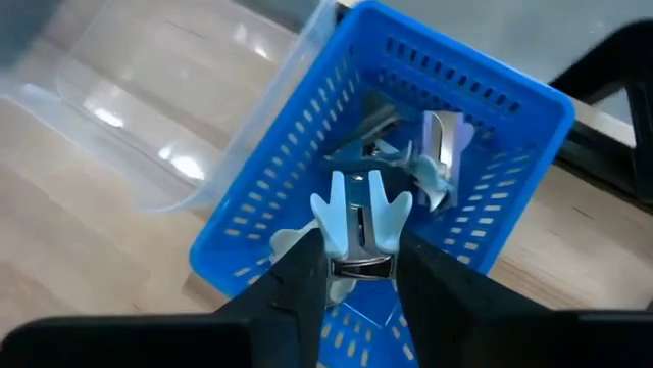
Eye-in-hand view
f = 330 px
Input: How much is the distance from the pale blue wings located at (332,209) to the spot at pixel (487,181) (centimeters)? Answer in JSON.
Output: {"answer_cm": 11.1}
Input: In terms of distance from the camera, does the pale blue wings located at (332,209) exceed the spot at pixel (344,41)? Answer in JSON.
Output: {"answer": false}
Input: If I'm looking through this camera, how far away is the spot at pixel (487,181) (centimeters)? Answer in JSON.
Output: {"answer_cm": 18.0}
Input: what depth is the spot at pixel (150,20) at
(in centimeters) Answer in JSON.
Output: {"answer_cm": 23.7}
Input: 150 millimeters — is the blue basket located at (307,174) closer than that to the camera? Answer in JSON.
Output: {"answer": false}
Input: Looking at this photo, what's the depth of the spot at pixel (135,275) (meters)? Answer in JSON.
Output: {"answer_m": 0.208}
